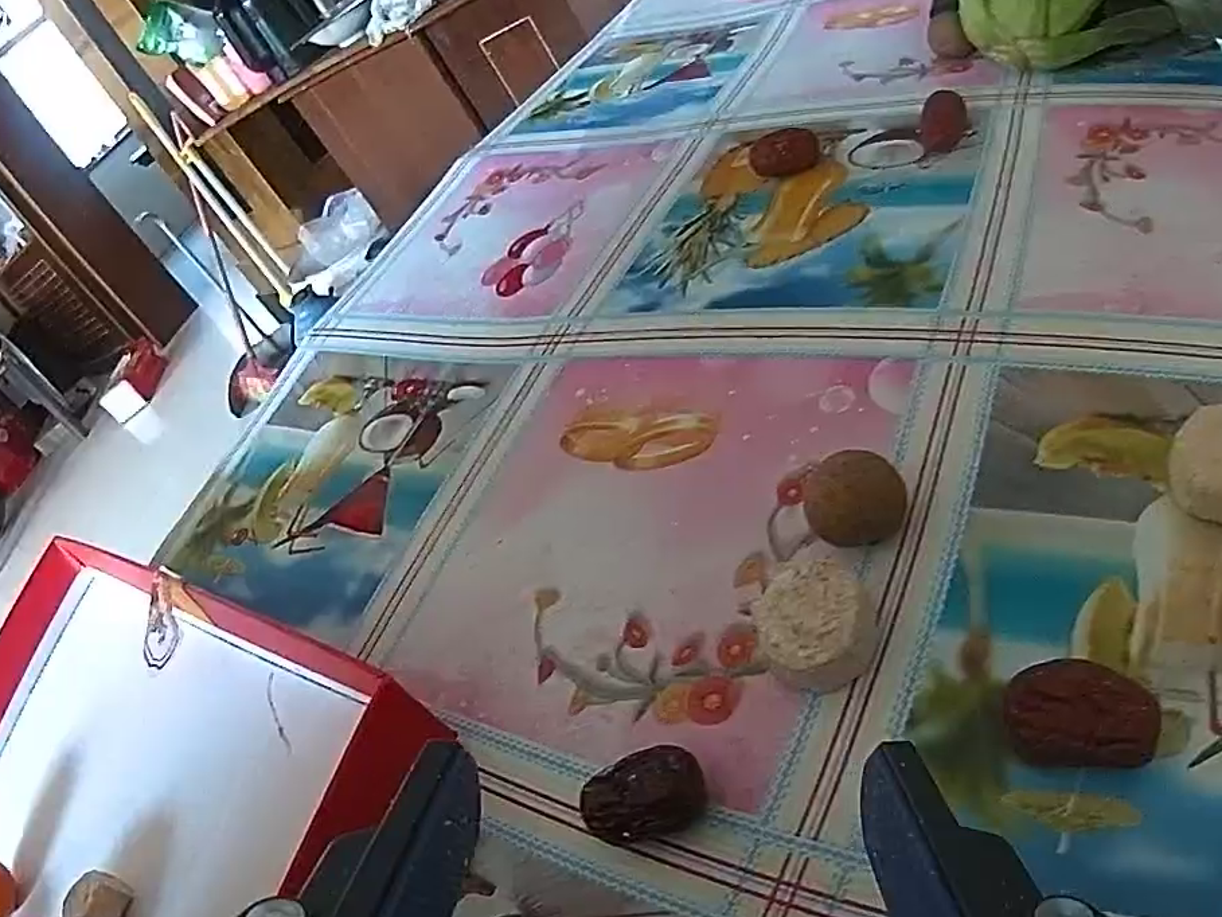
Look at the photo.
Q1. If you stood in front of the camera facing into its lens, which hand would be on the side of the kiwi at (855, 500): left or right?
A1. Left

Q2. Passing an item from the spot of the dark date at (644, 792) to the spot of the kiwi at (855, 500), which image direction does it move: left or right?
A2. Right

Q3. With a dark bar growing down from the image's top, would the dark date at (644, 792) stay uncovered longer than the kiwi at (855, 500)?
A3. Yes

